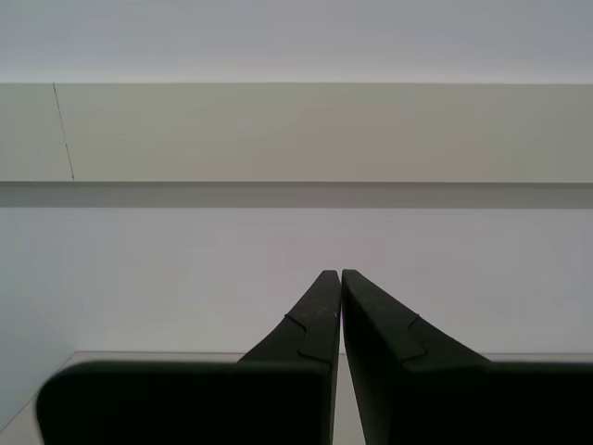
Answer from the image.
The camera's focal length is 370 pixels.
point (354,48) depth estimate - 44.8 centimeters
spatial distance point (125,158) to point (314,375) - 48.1 centimeters
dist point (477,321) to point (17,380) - 74.1 centimeters
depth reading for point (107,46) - 43.7 centimeters
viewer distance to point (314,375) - 3.4 centimeters
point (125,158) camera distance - 44.9 centimeters
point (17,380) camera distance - 57.1 centimeters
